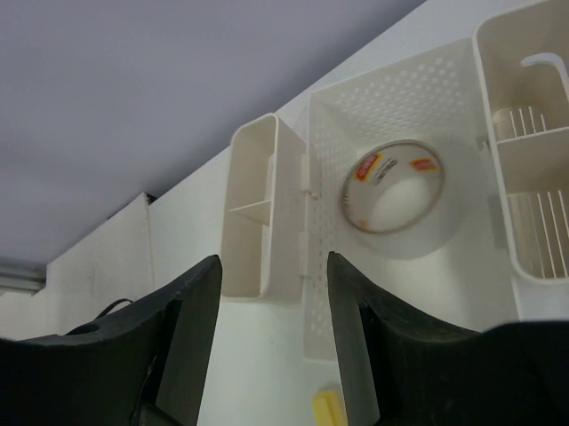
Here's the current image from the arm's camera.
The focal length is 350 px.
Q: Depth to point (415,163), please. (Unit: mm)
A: 308 mm from the camera.
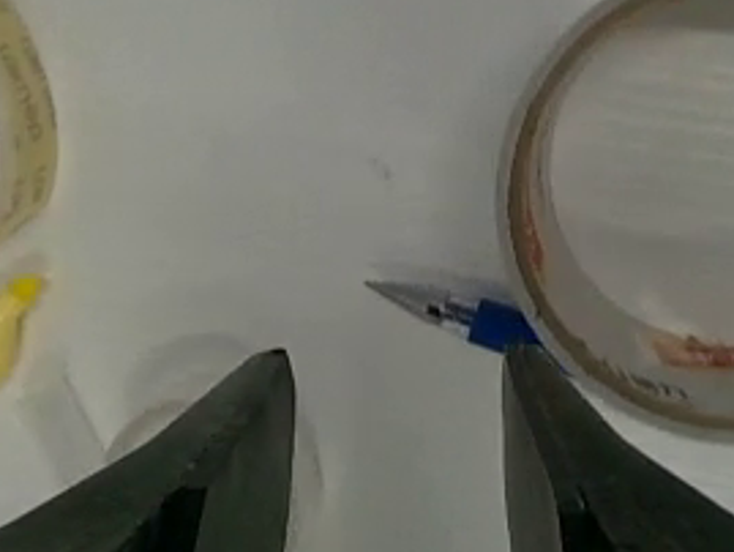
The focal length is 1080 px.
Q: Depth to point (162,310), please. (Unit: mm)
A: 266 mm from the camera.
